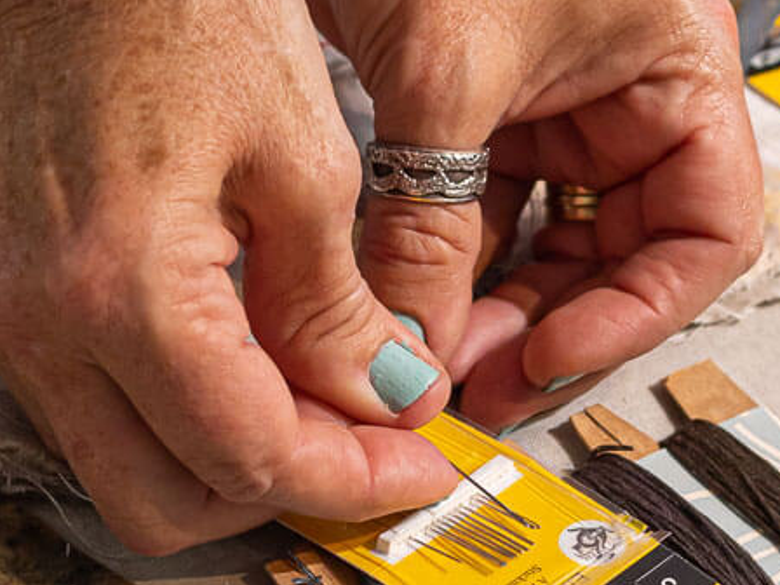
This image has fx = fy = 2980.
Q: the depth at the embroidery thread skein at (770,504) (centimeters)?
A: 53.2
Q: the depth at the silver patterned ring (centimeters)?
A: 53.5
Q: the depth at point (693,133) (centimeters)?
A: 55.1
